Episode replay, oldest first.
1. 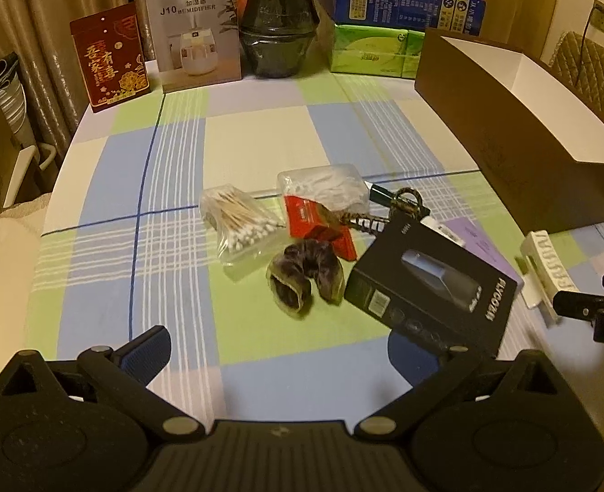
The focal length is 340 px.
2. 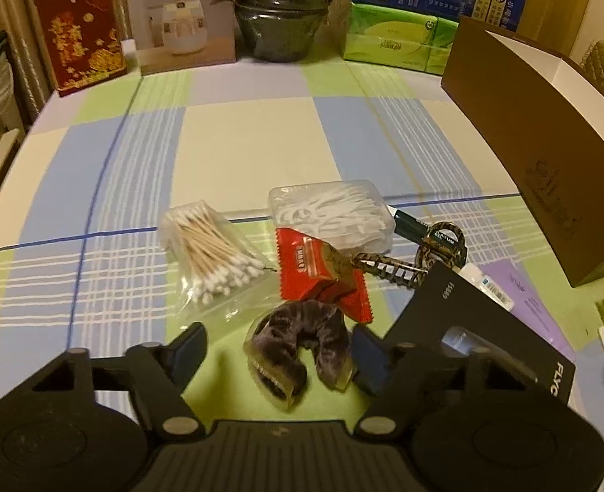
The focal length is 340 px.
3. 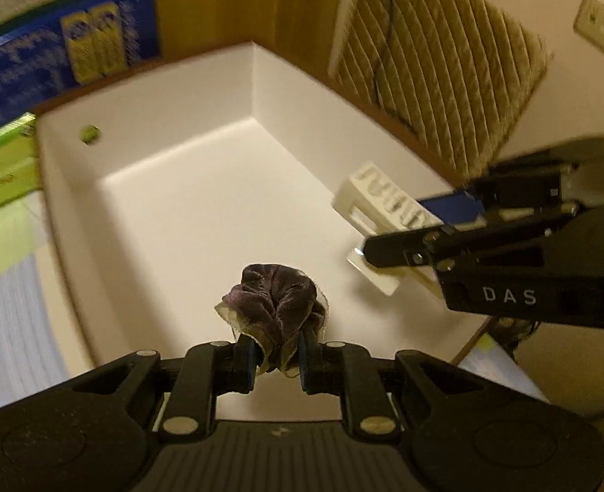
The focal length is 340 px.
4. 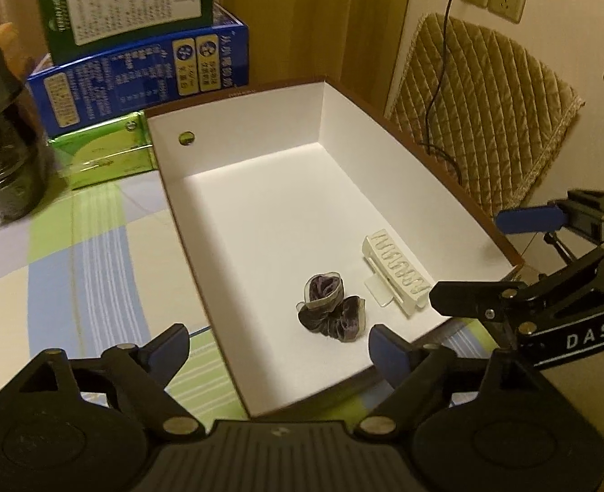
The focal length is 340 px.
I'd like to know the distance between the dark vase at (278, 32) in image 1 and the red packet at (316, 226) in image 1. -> About 348 millimetres apart.
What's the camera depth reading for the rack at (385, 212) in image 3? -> 170 millimetres, roughly.
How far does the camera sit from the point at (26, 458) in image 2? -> Estimated at 36 millimetres.
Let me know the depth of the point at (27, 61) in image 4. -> Depth: 277 millimetres.
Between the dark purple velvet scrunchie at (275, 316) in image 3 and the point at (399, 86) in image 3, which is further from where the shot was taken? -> The point at (399, 86) in image 3 is deeper.
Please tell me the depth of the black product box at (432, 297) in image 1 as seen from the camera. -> 229 millimetres or so.
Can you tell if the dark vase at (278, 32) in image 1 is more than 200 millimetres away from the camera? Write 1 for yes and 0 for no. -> 1
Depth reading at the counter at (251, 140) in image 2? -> Looks like 309 millimetres.
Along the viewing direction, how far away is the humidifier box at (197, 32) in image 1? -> I'd say 414 millimetres.
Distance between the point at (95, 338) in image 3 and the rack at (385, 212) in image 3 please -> Straight line: 159 millimetres.
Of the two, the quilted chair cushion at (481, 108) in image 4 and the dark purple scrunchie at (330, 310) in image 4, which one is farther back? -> I'd go with the quilted chair cushion.
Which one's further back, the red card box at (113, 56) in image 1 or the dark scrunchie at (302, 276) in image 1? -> Looks like the red card box.
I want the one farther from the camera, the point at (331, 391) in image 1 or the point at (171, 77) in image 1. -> My answer is the point at (171, 77) in image 1.
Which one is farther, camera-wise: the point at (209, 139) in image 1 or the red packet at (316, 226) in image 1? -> I think the point at (209, 139) in image 1.
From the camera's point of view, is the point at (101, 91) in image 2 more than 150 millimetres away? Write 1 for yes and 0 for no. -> 1
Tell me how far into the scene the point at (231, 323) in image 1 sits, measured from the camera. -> About 258 millimetres from the camera.
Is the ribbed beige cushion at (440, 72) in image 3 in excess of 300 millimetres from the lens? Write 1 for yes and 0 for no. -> 1
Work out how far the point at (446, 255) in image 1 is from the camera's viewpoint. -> 254 millimetres or so.
